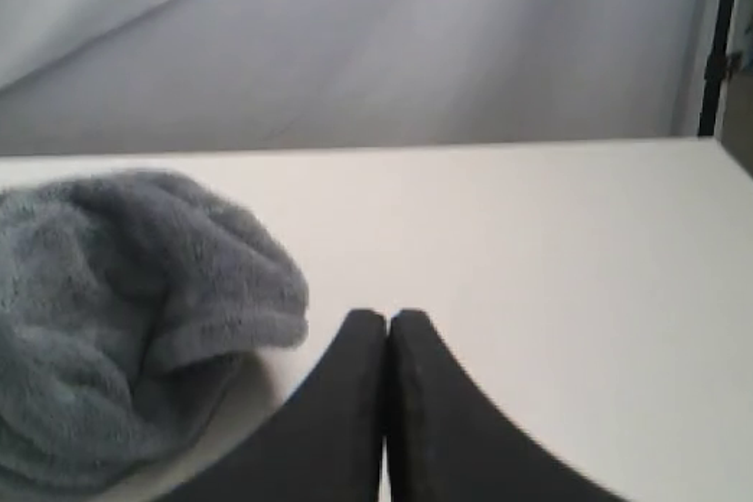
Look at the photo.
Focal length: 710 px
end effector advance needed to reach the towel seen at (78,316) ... 7.8 inches
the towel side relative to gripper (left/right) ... left
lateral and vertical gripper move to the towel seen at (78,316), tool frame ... left by 5.5 inches; down by 3.8 inches
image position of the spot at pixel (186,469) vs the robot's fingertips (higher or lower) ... lower
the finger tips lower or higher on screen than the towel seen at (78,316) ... lower
